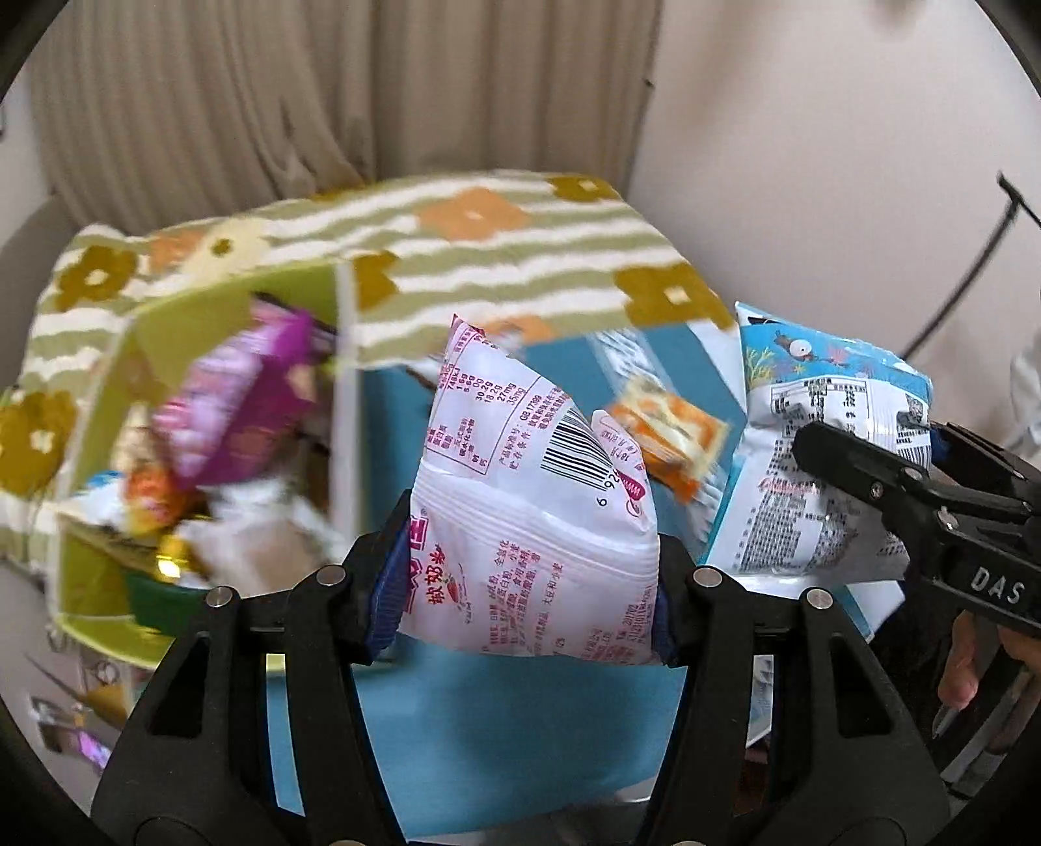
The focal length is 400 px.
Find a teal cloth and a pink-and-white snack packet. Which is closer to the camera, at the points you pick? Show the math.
Teal cloth: pixel (479, 741), depth: about 21.6 cm
Pink-and-white snack packet: pixel (533, 506), depth: about 9.3 cm
Compare the depths: 9.3 < 21.6
Closer: pink-and-white snack packet
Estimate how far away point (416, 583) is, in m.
0.096
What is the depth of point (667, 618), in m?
0.072
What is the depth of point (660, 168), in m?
1.160
